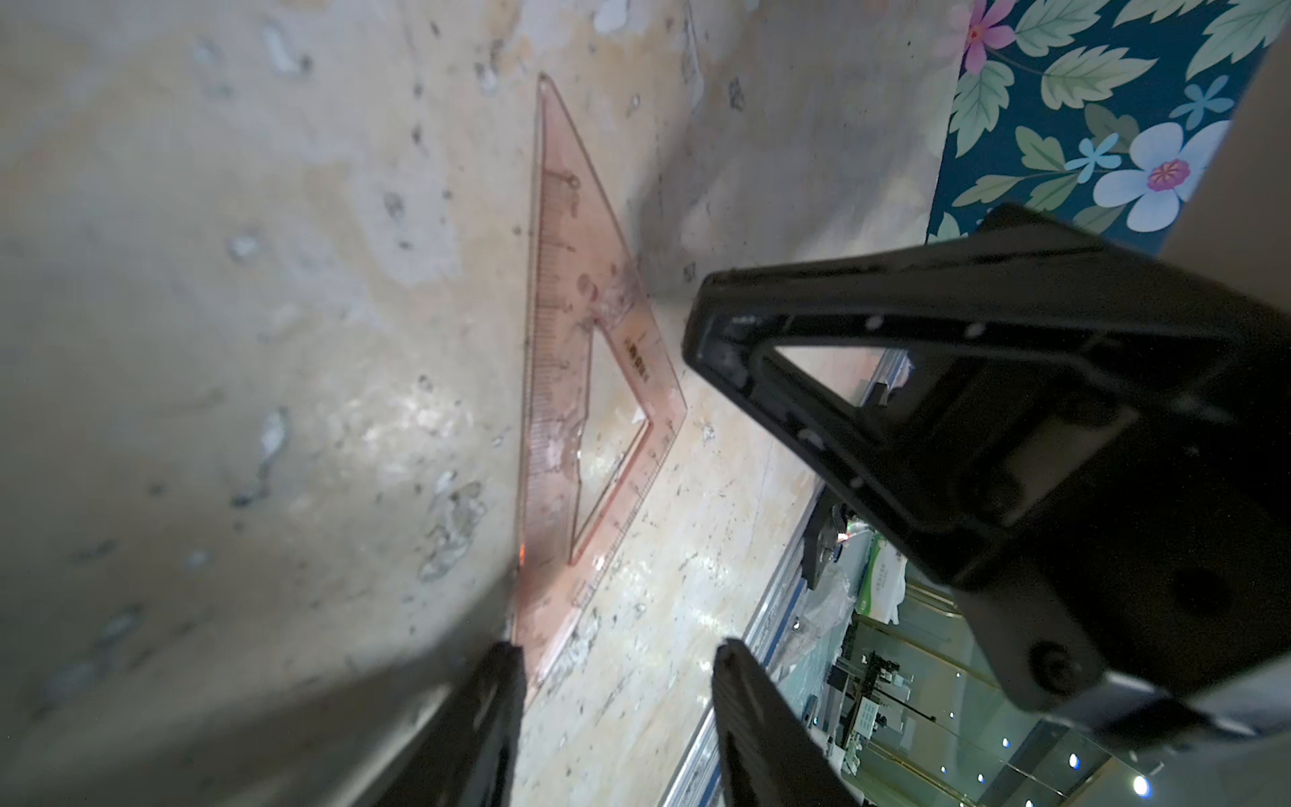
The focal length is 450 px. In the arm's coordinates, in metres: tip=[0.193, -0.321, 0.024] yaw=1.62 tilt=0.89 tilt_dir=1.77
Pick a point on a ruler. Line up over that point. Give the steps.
Ruler: at (589, 300)
Spot straight below the gripper: (623, 661)
Gap right in the picture ≈ 0.010 m, after correcting for the viewing angle (in raw pixels, the point is left of the landing spot)
Gap up in the picture ≈ 0.069 m
Picture right, in the arm's axes = (cos(yaw), sin(yaw)) = (cos(1.62), sin(1.62)) = (-0.049, 0.999)
Picture up, in the arm's axes = (-sin(yaw), cos(yaw)) = (-0.999, -0.049)
Move = gap right · picture right + gap up · picture up = 0.010 · (-0.049, 0.999) + 0.069 · (-0.999, -0.049) = (-0.069, 0.007) m
Target = tip + move = (0.193, -0.321) + (-0.069, 0.007) = (0.124, -0.314) m
Length of the move = √((-0.069)² + 0.007²) = 0.069 m
Lined up before the move (within 0.02 m)? 0.069 ≥ 0.02, so no
